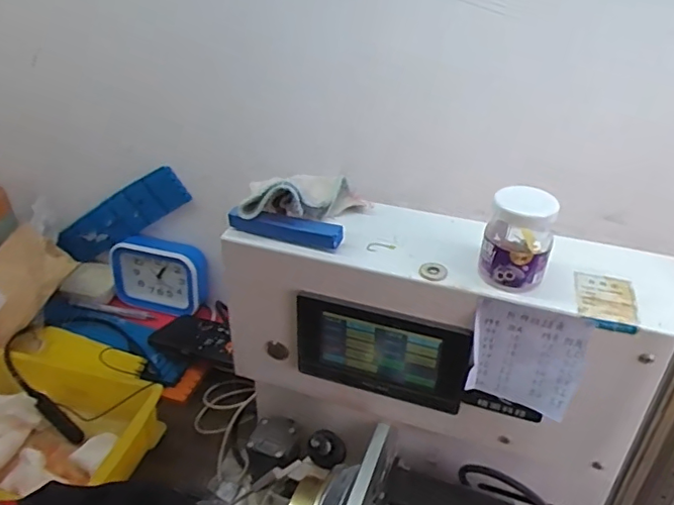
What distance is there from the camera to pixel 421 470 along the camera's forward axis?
1.792ft

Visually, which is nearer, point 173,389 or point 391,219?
point 391,219

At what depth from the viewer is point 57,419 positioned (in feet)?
2.25

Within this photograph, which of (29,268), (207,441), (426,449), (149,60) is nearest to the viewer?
(426,449)

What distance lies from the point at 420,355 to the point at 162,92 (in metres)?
0.88

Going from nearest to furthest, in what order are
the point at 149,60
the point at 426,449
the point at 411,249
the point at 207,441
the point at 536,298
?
the point at 536,298 < the point at 411,249 < the point at 426,449 < the point at 207,441 < the point at 149,60

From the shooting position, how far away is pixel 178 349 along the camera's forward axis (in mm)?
765

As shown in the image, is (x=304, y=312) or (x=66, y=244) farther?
(x=66, y=244)

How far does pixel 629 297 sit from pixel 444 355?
0.13 meters

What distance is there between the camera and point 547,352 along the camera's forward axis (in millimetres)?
389

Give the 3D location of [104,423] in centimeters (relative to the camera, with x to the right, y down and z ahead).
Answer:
(-27.1, 20.0, 65.6)

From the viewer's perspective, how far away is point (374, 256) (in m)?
0.43

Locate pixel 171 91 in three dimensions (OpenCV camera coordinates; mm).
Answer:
(-330, -321, 1120)

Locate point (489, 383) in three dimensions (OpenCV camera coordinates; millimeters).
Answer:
(112, 96, 411)

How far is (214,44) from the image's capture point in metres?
1.12

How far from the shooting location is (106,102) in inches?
39.31

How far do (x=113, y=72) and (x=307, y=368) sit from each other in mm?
705

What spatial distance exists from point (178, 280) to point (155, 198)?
12.5 cm

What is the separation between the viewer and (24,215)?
0.83 meters

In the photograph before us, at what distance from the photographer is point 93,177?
1119mm

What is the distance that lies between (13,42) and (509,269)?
59.4 cm

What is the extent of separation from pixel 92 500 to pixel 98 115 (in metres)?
0.84

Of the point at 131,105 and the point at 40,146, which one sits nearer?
the point at 40,146
